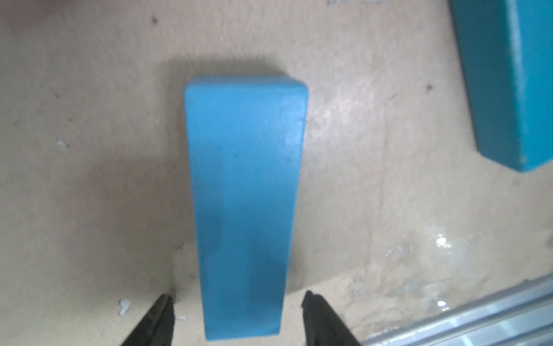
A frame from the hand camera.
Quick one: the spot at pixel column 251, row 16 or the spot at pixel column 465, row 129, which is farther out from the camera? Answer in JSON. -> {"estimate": "spot at pixel column 465, row 129"}
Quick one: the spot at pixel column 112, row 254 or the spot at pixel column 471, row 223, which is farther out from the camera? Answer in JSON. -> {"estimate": "spot at pixel column 471, row 223"}
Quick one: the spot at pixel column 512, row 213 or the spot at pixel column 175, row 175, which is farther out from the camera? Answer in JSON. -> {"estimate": "spot at pixel column 512, row 213"}
